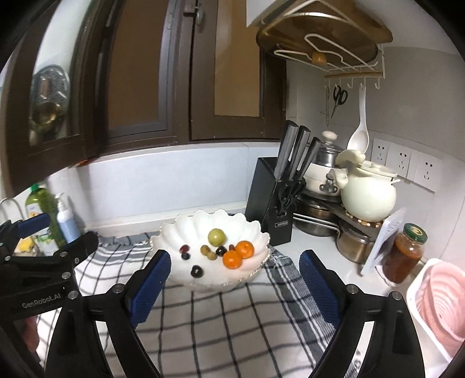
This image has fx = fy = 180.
To widen the gap between the largest round fruit at [216, 236] and the kettle by nudging only the kettle, which side of the kettle do you touch, left or right, in the camera's view?
Answer: left
In the camera image, which one lacks the other on its left side: the kettle or the knife block at [266, 198]?
Answer: the knife block
